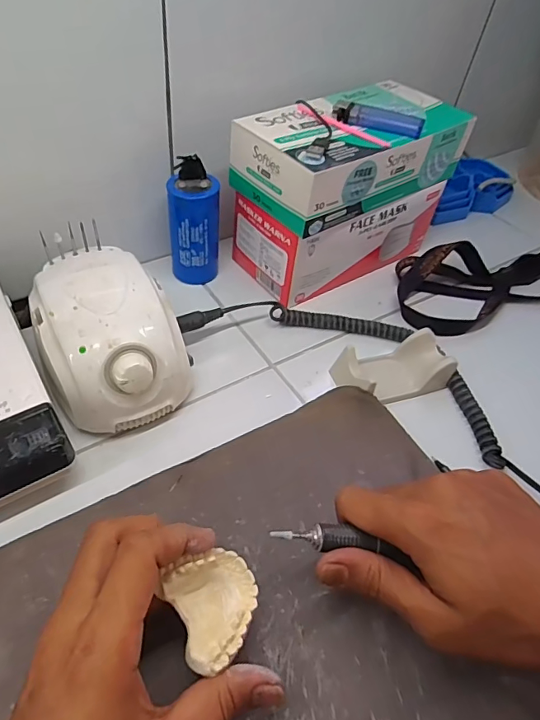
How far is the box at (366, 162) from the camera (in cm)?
44.1
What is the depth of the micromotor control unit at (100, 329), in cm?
37.2
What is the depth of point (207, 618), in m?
0.233
